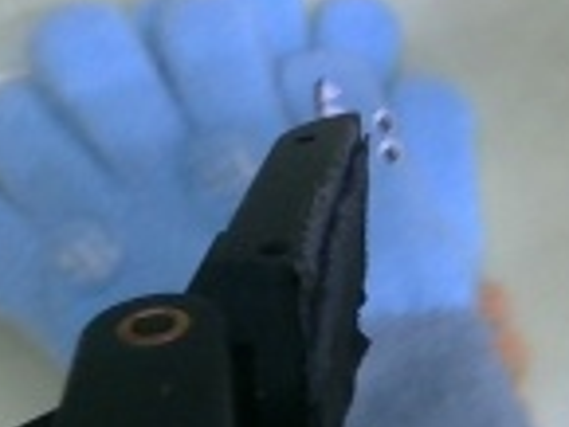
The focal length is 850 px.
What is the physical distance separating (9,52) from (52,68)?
0.020 m

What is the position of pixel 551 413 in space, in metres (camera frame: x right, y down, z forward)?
(0.061, 0.046, 0.193)

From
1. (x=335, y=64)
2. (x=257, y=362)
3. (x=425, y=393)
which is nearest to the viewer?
(x=257, y=362)

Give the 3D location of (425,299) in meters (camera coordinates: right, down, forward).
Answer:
(0.027, 0.017, 0.165)

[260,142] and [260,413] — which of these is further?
[260,142]

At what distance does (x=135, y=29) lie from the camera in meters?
0.182

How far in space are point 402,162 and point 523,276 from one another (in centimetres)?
4.6

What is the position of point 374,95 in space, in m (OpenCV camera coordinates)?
(0.019, -0.025, 0.181)

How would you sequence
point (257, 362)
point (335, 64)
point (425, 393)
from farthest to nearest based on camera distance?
point (335, 64), point (425, 393), point (257, 362)

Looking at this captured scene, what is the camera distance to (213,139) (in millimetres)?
170

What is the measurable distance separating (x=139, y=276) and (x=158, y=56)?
0.046m

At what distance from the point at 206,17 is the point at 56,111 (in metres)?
0.034

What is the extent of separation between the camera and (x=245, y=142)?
0.557ft

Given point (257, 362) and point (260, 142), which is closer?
point (257, 362)

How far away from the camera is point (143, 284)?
0.160 meters

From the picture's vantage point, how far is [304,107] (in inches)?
6.93

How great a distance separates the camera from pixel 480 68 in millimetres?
203

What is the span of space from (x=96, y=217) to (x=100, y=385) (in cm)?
9.7

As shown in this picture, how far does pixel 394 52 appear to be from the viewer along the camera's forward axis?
0.197 meters

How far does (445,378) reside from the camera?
162 millimetres

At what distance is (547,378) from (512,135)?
5.8 cm

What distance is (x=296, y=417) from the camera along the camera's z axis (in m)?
0.081

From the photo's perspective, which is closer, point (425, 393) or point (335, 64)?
point (425, 393)
